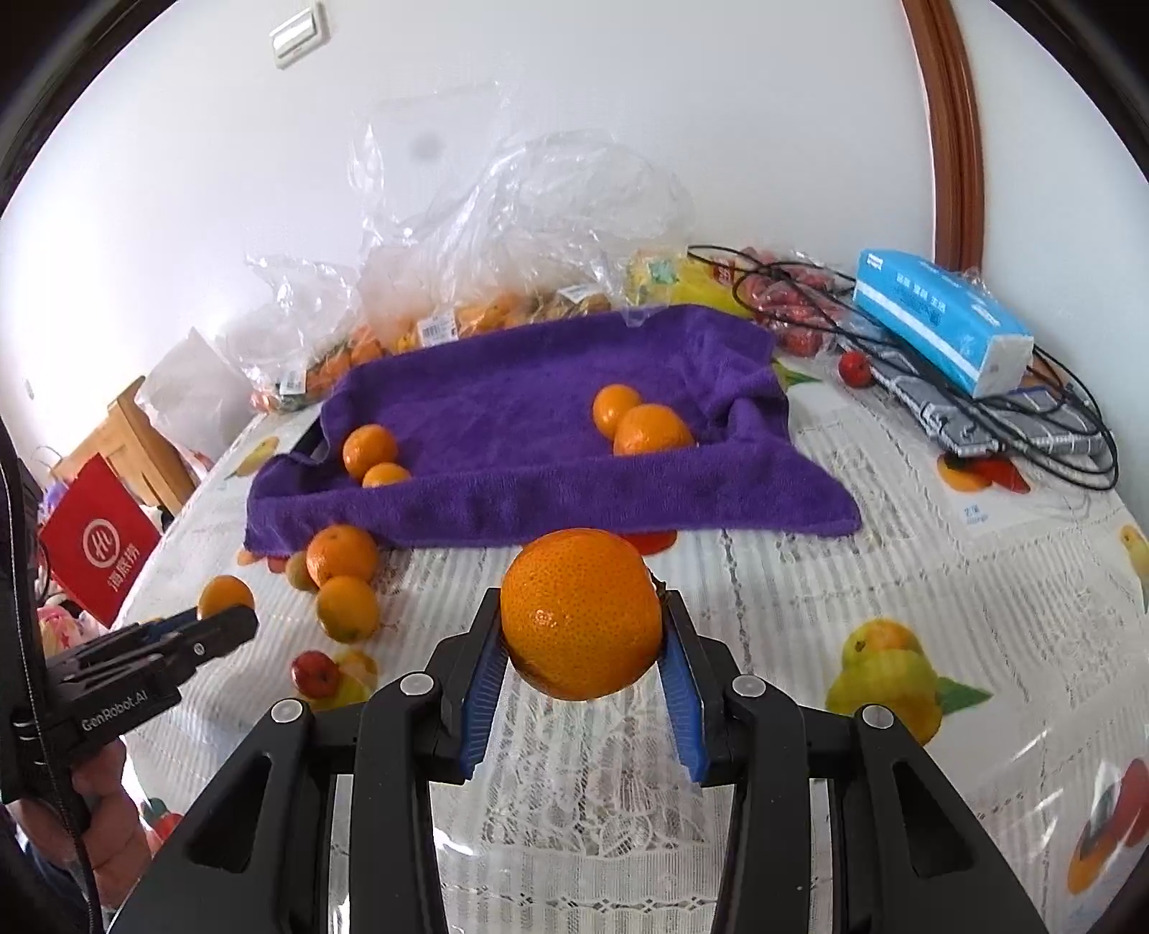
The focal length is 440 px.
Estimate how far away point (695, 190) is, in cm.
41.5
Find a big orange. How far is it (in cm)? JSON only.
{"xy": [580, 608], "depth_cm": 9.8}
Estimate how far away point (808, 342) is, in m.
0.309
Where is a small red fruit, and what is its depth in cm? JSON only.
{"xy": [317, 676], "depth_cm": 16.3}
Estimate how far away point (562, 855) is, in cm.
11.0
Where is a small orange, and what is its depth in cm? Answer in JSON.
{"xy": [368, 445], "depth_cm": 27.7}
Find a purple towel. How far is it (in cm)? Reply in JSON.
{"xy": [504, 455], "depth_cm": 28.1}
